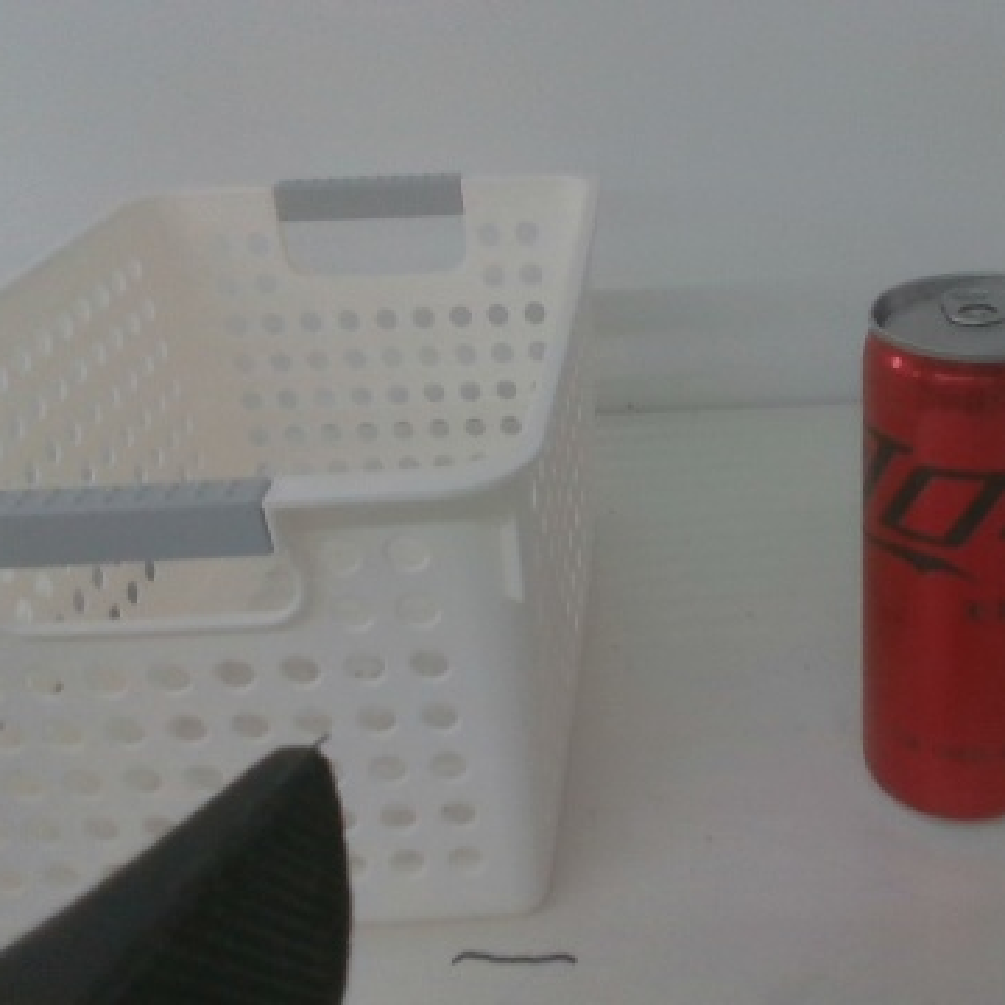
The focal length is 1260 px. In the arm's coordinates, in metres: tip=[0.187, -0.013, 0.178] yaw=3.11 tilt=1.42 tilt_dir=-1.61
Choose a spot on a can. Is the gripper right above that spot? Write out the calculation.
Can: pixel (970, 545)
Where the gripper would land: below the image
Error right in the image ≈ 0.066 m
Error up in the image ≈ 0.176 m
Image right, in the arm's axes = (cos(yaw), sin(yaw)) = (cos(3.11), sin(3.11)) = (-1.000, 0.032)
Image up, in the arm's axes = (-sin(yaw), cos(yaw)) = (-0.032, -1.000)
Move = error right * image right + error up * image up = 0.066 * (-1.000, 0.032) + 0.176 * (-0.032, -1.000) = (-0.072, -0.174) m
New position = tip + move = (0.187, -0.013) + (-0.072, -0.174) = (0.115, -0.187) m
Distance to move = sqrt((-0.072)^2 + (-0.174)^2) = 0.188 m
Lined up (within 0.02 m)? 0.188 >= 0.02, so no
